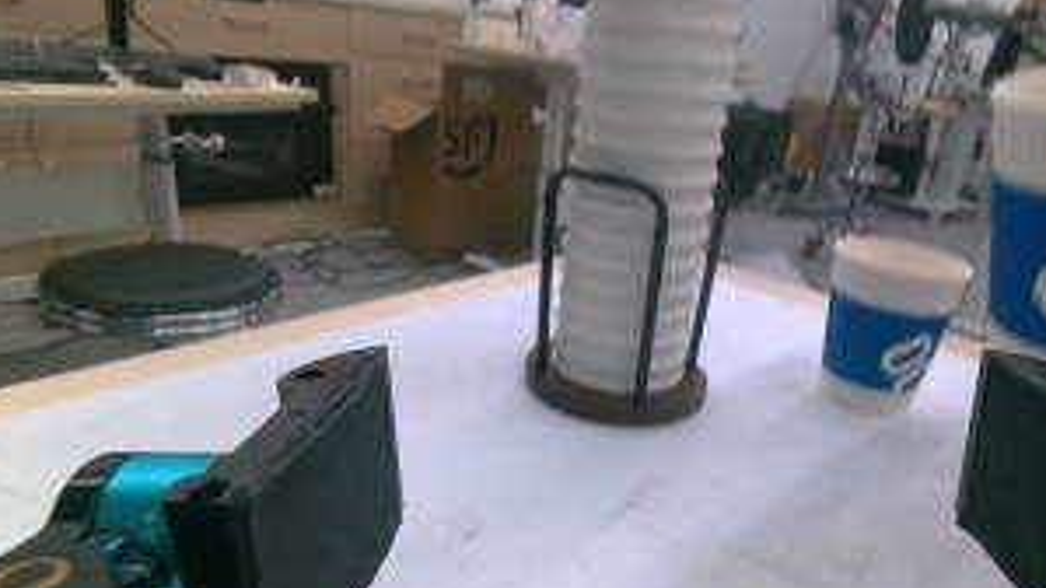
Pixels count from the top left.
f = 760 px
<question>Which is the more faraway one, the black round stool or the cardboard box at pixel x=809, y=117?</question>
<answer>Checking the black round stool against the cardboard box at pixel x=809, y=117, the farther from the camera turns out to be the cardboard box.</answer>
